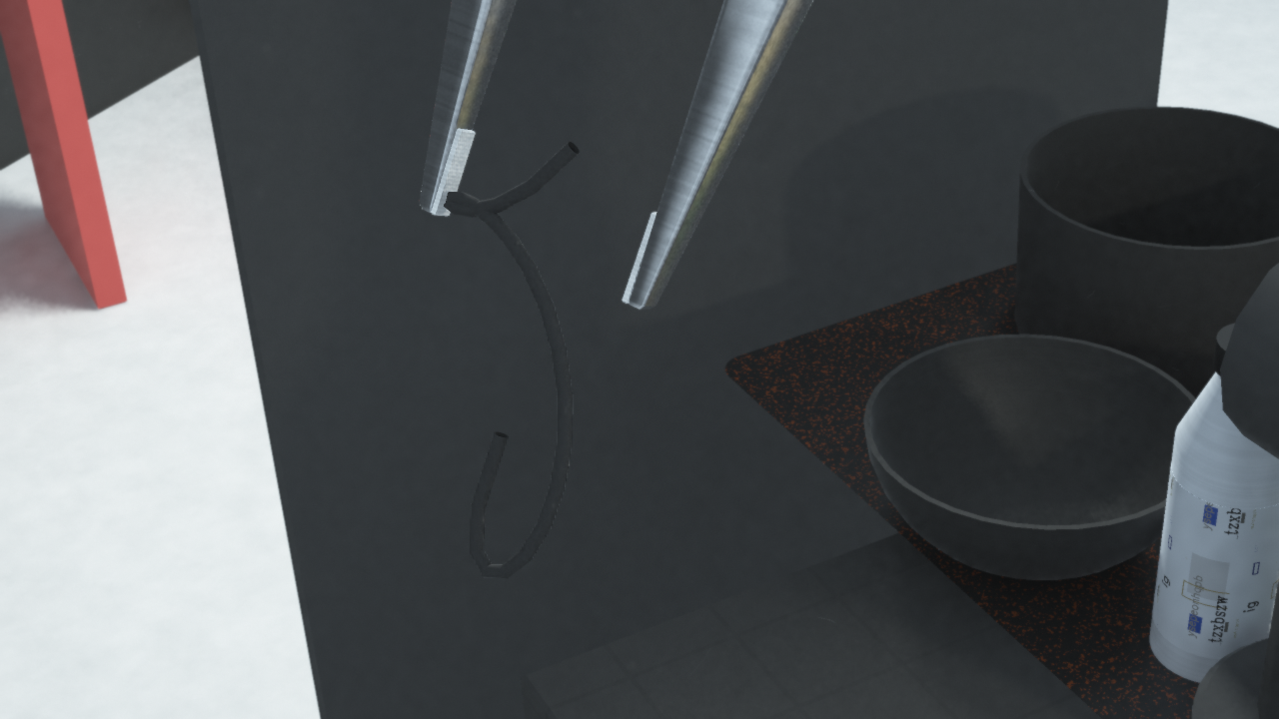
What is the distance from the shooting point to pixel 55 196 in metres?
3.088

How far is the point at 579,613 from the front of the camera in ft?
4.496

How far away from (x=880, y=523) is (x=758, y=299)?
256mm

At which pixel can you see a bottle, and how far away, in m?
[1215, 538], 0.814 m

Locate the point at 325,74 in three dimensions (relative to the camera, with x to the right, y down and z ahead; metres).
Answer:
(-0.176, -0.160, 1.082)

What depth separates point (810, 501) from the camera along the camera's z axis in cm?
142.9

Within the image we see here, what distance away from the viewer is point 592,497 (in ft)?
4.346

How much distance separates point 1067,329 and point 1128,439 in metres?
0.102

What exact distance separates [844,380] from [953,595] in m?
0.190

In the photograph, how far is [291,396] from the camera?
46.11 inches

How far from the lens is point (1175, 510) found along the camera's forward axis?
0.826 m

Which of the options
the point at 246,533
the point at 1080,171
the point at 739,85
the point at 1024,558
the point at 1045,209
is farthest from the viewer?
the point at 246,533

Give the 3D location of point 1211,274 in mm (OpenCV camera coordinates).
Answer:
(295, -44, 996)

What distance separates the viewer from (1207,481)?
2.633 ft

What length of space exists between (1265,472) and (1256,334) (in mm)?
115

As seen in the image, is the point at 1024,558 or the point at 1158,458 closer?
the point at 1024,558

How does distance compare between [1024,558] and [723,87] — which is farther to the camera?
[1024,558]

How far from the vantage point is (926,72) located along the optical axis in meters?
1.289
